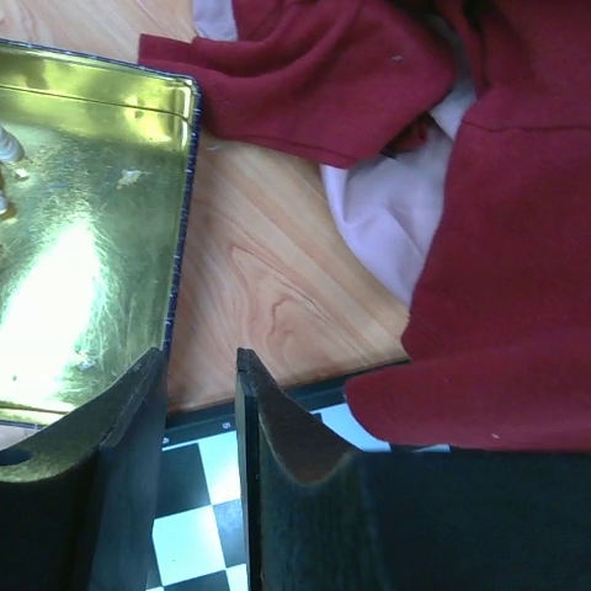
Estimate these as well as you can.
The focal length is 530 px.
<question>Operator question: is the gold tin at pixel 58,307 on the right of the gripper? Yes or no?</question>
<answer>No</answer>
<question>Could you work out how far sideways the hand needs to shift to line up with the red garment at pixel 576,337? (Unit: millimeters) A rough figure will do.</question>
<answer>right by 88</answer>
<question>In gripper-forward terms, how far away is the gold tin from the tips? (Unit: millimeters) A rough figure will do. Leave out the unit.</question>
<answer>92</answer>
